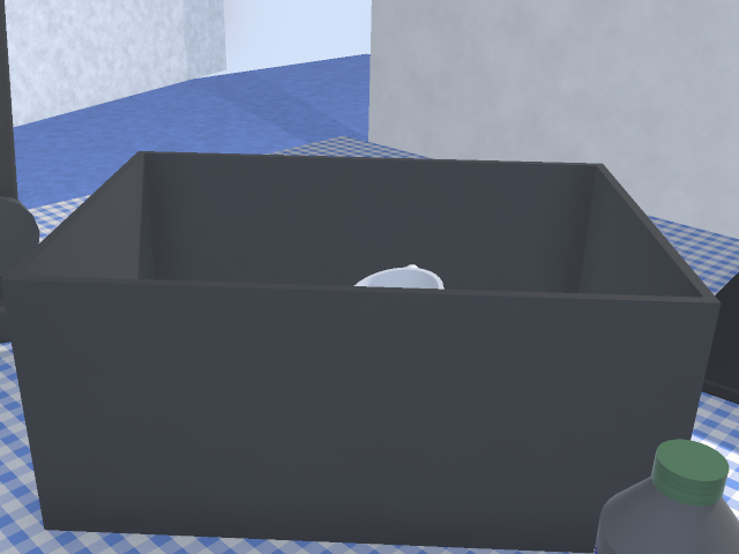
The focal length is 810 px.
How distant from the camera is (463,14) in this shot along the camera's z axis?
4.135ft

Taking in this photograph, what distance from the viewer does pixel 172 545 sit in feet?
1.613

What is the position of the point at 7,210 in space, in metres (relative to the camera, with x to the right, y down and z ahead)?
(-0.305, -0.056, 0.680)

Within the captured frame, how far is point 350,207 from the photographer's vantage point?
677mm

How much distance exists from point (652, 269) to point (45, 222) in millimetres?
751

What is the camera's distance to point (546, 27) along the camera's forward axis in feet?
3.835

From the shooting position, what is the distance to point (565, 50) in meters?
1.159

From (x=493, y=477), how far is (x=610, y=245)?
223 mm

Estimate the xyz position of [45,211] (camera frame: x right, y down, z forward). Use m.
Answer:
(-0.411, -0.083, 1.027)

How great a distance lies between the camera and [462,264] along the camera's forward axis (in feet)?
2.283

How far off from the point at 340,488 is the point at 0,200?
39.7 cm

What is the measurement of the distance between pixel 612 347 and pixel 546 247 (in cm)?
25.7

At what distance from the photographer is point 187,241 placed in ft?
2.276

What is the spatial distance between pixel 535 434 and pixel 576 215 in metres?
0.266

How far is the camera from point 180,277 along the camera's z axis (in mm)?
708

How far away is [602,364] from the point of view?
1.452 ft

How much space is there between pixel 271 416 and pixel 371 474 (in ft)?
0.226

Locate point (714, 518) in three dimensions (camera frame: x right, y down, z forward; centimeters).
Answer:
(14.8, 10.4, 35.3)
